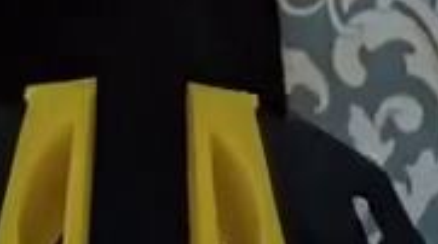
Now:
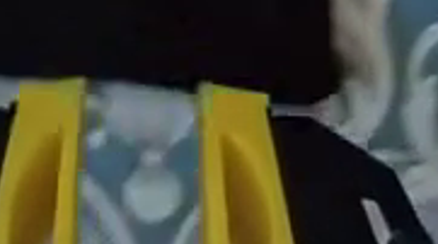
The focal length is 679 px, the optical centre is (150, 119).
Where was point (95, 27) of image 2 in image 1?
out of view
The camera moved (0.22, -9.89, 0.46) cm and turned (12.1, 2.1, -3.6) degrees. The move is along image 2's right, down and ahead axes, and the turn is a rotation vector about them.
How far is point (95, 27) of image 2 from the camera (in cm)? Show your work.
In image 1: out of view, so can't triangulate
Depth by eye ≈ 21.9 cm
